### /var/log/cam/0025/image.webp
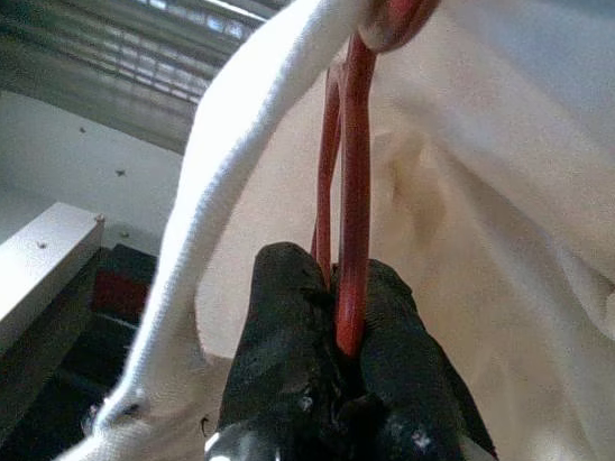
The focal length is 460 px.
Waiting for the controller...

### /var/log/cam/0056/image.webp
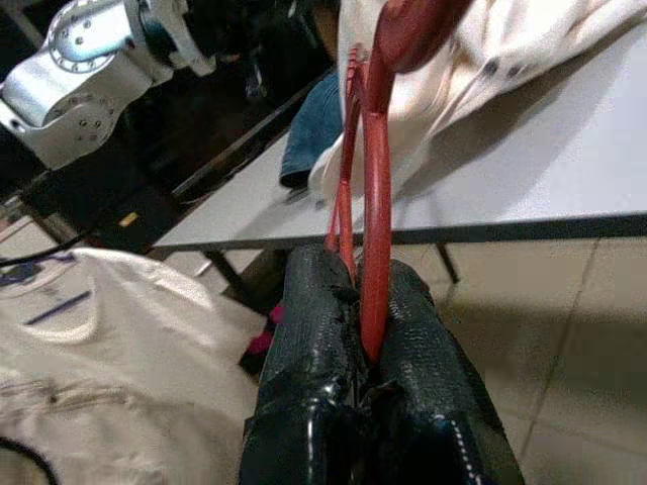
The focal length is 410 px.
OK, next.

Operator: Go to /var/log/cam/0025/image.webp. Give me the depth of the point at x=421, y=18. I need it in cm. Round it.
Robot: around 6 centimetres
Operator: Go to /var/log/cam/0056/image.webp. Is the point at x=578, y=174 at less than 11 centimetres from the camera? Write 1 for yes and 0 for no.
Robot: 0
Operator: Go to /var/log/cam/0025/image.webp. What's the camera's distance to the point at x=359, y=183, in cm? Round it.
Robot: around 7 centimetres
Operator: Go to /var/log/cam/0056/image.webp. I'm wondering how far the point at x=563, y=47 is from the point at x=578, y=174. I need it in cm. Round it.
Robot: around 13 centimetres
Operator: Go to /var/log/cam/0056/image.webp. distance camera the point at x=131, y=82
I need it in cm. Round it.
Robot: around 28 centimetres
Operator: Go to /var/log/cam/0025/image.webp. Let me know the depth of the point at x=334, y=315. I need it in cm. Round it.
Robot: around 7 centimetres
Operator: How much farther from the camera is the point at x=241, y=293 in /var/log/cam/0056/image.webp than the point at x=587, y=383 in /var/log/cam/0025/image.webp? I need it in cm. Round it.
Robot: 69 centimetres
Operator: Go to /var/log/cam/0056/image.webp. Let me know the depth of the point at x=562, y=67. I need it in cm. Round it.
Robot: around 35 centimetres
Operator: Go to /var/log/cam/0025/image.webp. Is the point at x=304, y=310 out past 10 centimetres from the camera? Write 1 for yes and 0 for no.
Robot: 0
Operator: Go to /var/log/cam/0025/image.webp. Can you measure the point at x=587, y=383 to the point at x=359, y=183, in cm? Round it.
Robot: around 16 centimetres
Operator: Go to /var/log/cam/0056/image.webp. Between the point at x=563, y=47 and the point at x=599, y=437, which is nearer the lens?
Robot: the point at x=563, y=47
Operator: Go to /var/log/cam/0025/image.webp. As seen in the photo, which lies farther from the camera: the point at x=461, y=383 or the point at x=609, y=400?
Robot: the point at x=609, y=400
